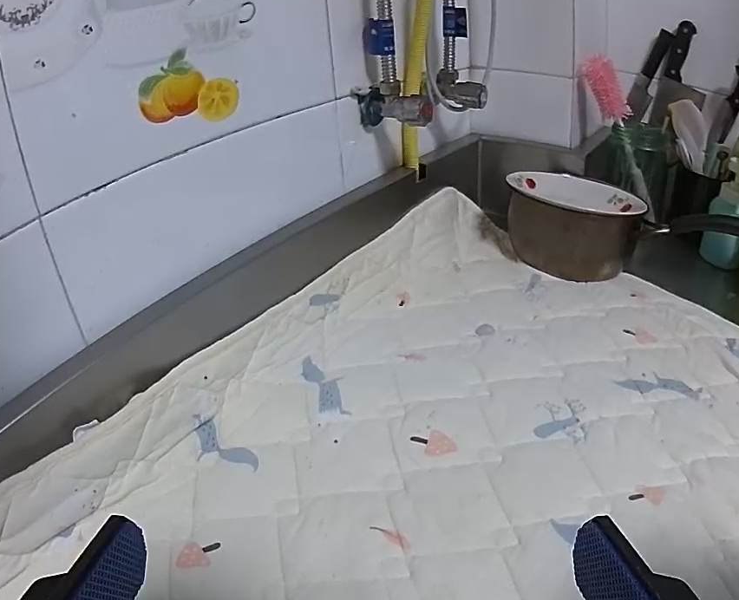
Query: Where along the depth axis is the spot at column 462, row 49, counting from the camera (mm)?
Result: About 706 millimetres
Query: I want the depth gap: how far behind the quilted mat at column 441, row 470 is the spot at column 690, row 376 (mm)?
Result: About 67 millimetres
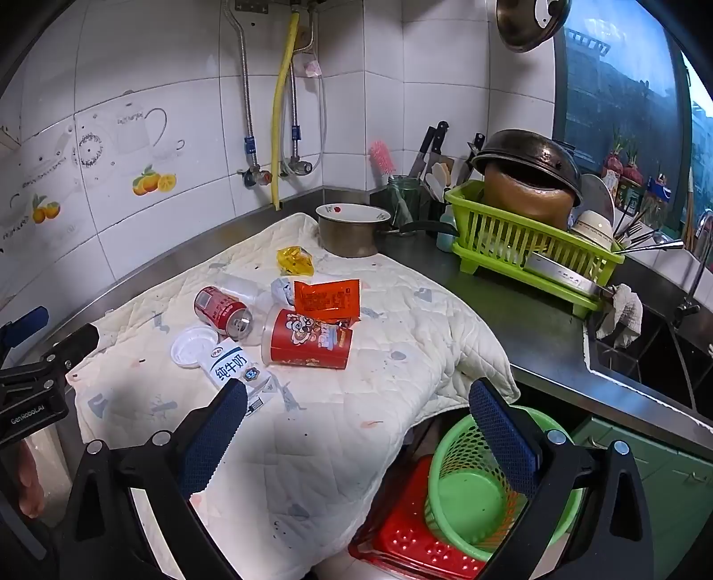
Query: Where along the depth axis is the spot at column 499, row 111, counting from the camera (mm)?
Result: About 566 millimetres
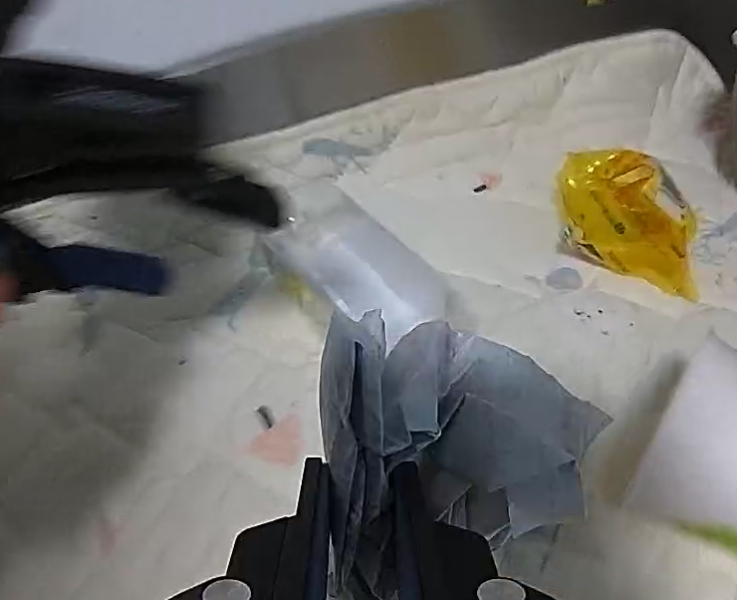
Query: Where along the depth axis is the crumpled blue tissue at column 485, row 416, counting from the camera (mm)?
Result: About 147 millimetres
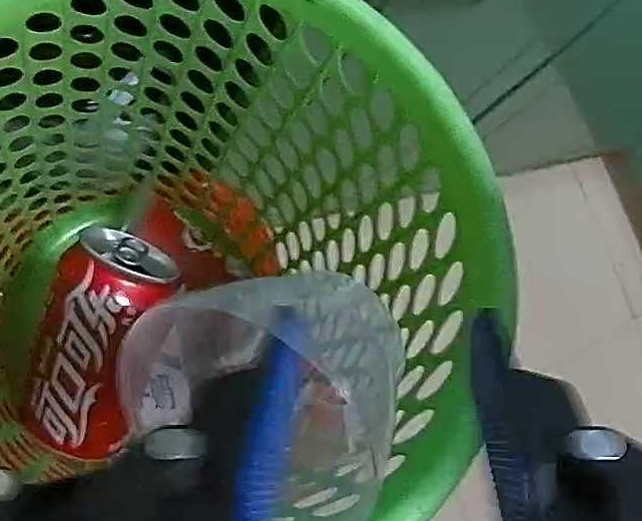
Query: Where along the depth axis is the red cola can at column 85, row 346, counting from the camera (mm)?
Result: About 269 millimetres
